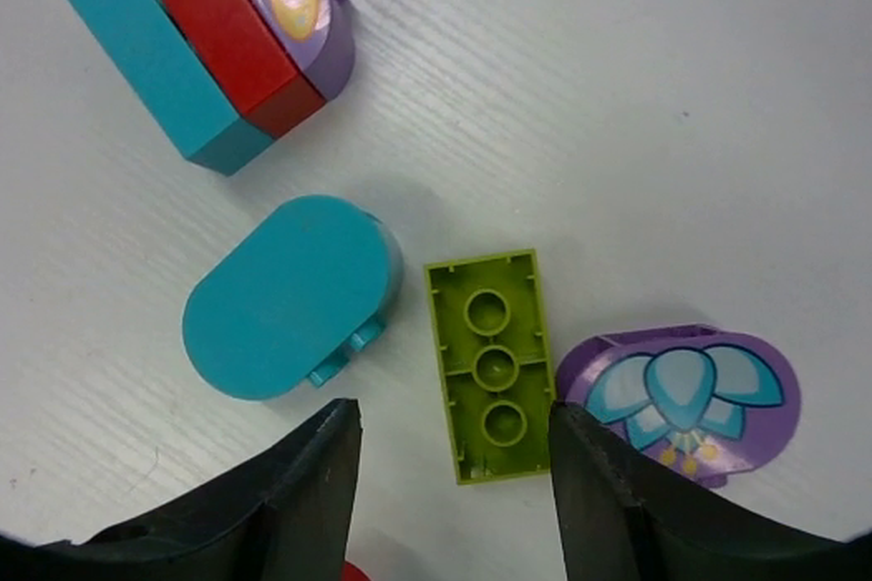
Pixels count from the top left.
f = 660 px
How far away along the pointing direction is the lime green brick at (488, 316) from the gripper fingertips?
A: 0.011 m
B: 0.006 m
C: 0.042 m
D: 0.022 m
C
how far do I still have to push forward to be even with the purple lego at (702, 395)
A: 0.017 m
B: 0.035 m
A
How far is the small red plastic lego brick at (219, 22) beyond where the jaws currently end, along the gripper axis?
A: 0.176 m
B: 0.089 m
C: 0.045 m
B
How far apart sideways are the gripper tips and the purple lego at (702, 395), and in what direction?
A: right by 0.066 m
B: left by 0.066 m
A
